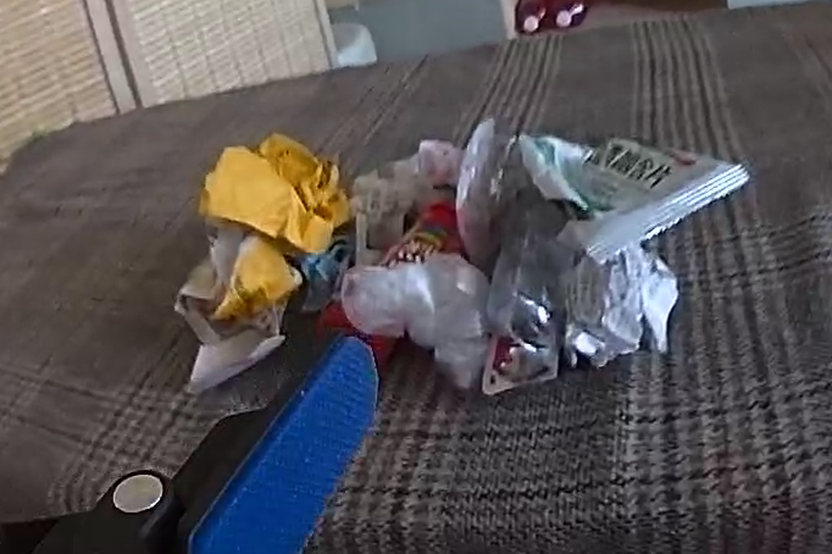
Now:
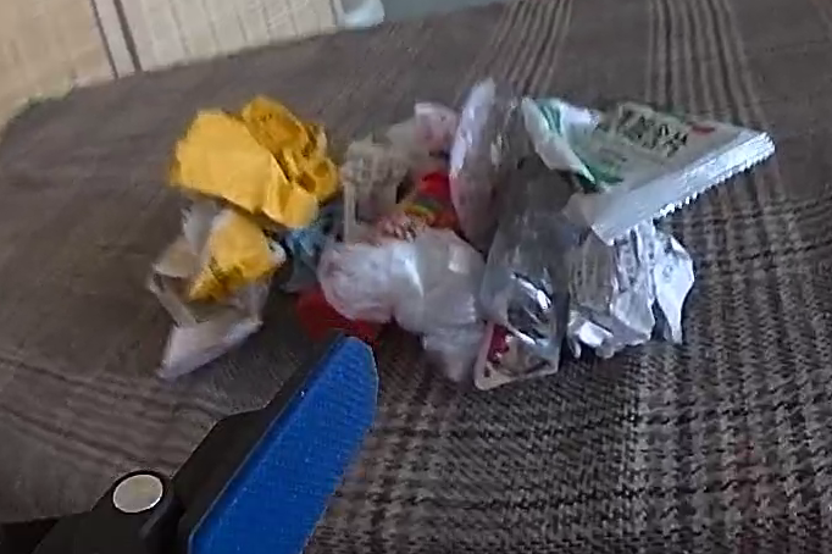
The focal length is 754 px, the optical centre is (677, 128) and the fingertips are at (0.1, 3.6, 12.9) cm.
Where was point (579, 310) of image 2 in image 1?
[575, 323]
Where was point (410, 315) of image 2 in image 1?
[422, 330]
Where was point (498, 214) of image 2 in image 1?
[499, 239]
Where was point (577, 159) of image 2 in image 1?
[571, 189]
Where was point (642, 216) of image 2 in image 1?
[630, 239]
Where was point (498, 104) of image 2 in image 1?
[497, 140]
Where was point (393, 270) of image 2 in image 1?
[407, 289]
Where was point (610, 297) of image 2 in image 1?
[602, 311]
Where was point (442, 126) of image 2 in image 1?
[444, 160]
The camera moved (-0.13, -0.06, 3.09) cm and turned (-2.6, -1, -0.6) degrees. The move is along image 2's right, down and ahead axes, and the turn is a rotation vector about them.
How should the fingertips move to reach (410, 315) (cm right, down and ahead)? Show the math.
In image 1: (422, 330)
Lens distortion: significant, but it mostly cancels in the depth
With the camera's turn undone = (422, 330) rotated by (2.6, 1, 0.6) degrees = (437, 290)
Shift in x = 437 − 410 = 27 px
Pixels from centre = 437 − 677 = -240 px
Depth = (focal length × move right − pixels from centre × move ahead) / shift = (754 × (-0.13) − (-240) × 3.09) / 27 = (-98.02 − (-741.6)) / 27 = 643.58 / 27 = 23.8 cm
Right of the camera ≈ -9.1 cm
Down from the camera ≈ 6.3 cm
From the fingertips = (right, down, depth) − fingertips = (-9.1, 6.3, 23.8) − (0.1, 3.6, 12.9) = (-9.2, 2.7, 10.9) cm
If I closed now, would that point be between the fingertips? no
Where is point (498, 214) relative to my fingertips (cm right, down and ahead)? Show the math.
In image 1: (499, 239)
Lens distortion: small
With the camera's turn undone = (499, 239) rotated by (2.6, 1, 0.6) degrees = (513, 202)
Shift in x = 513 − 498 = 15 px
Pixels from centre = 513 − 677 = -164 px
Depth = (focal length × move right − pixels from centre × move ahead) / shift = (754 × (-0.13) − (-164) × 3.09) / 15 = (-98.02 − (-506.76)) / 15 = 408.74 / 15 = 27.2 cm
Right of the camera = (x − centre x) × depth / focal length = (498 − 677) × 27.2 / 754 = -6.5 cm
Down from the camera = (y − centre y) × depth / focal length = (214 − 128) × 27.2 / 754 = 3.1 cm
From the fingertips = (right, down, depth) − fingertips = (-6.5, 3.1, 27.2) − (0.1, 3.6, 12.9) = (-6.6, -0.5, 14.3) cm
If I closed now, would that point be between the fingertips? no
